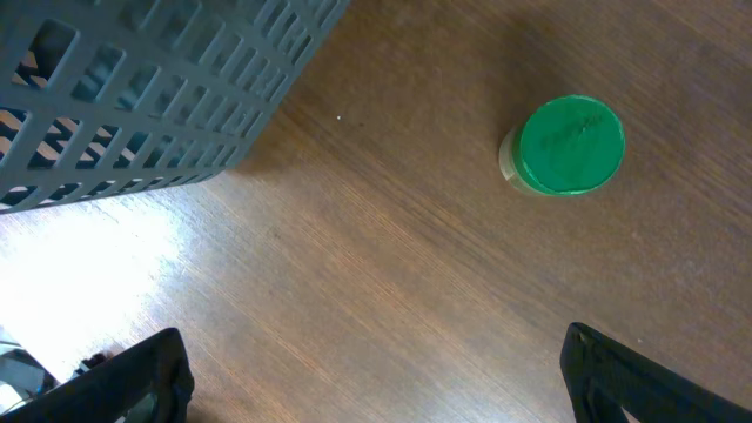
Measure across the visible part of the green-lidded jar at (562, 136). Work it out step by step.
Actual size ~ 6.4 cm
Opposite edges: (562, 98), (562, 195)
Apparent size = 195 - 98 = 97 px
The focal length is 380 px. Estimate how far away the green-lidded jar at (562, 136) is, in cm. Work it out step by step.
Distance = focal length * actual size / apparent size = 380 * 6.4 / 97 = 25.1 cm
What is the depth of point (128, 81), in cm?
16.9
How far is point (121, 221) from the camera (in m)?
0.400
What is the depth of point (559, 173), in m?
0.254
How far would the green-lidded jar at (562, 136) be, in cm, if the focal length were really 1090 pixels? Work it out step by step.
Distance = focal length * actual size / apparent size = 1090 * 6.4 / 97 = 71.9 cm
